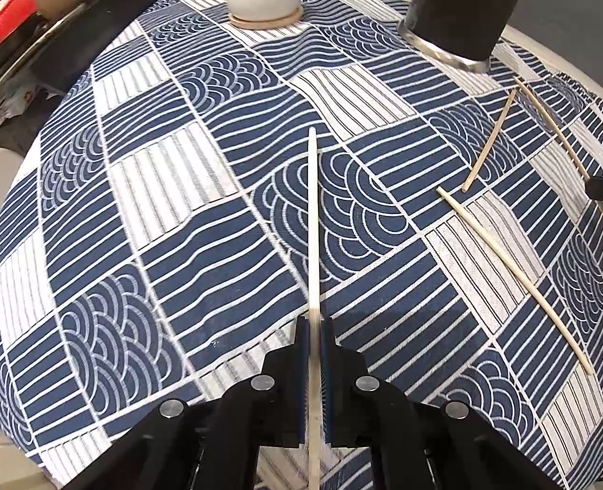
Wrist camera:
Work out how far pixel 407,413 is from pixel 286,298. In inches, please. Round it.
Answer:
3 inches.
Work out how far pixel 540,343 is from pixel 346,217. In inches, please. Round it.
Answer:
6 inches.
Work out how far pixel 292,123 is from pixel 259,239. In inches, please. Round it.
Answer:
3 inches.
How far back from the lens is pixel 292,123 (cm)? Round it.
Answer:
18 centimetres.
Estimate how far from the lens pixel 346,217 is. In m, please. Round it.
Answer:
0.16 metres.
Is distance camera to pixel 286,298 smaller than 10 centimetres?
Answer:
No.
